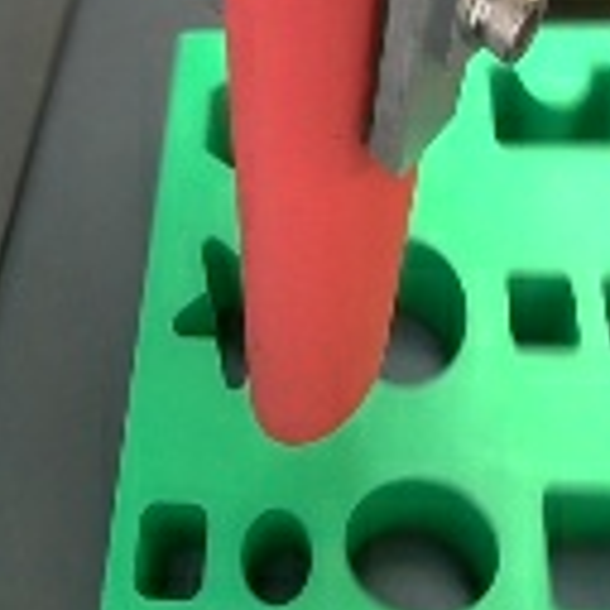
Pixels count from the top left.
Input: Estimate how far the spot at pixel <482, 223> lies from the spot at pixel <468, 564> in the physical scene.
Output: 10.6 centimetres.
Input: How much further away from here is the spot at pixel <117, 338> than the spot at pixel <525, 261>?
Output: 5.4 centimetres.
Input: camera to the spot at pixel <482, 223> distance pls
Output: 32.5 centimetres.
